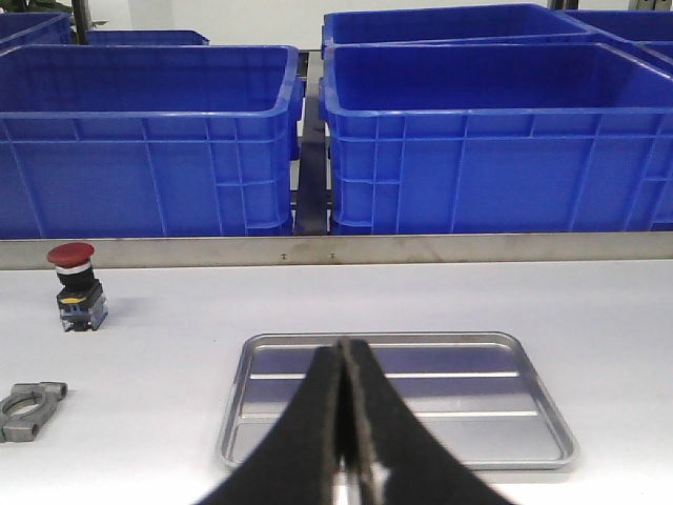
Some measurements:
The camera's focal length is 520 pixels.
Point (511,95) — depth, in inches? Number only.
32.6

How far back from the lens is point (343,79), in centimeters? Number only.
80.3

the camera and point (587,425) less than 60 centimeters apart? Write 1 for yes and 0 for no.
1

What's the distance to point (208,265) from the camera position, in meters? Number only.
0.608

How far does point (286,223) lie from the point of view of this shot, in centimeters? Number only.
61.0

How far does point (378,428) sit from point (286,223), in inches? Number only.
21.1

